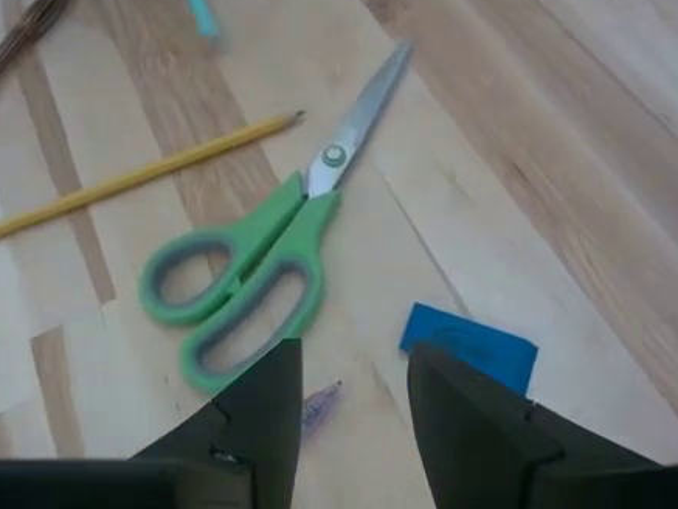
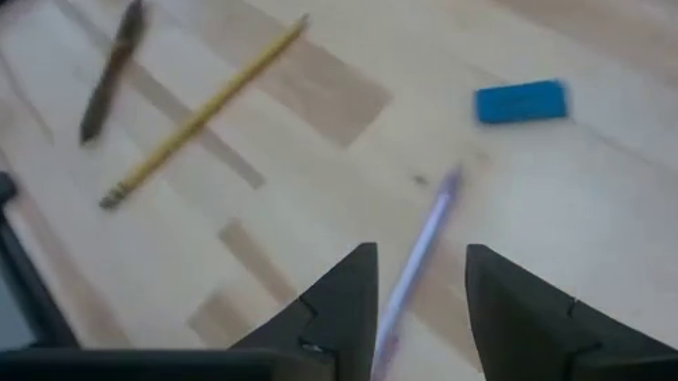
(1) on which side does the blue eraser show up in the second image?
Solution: Right.
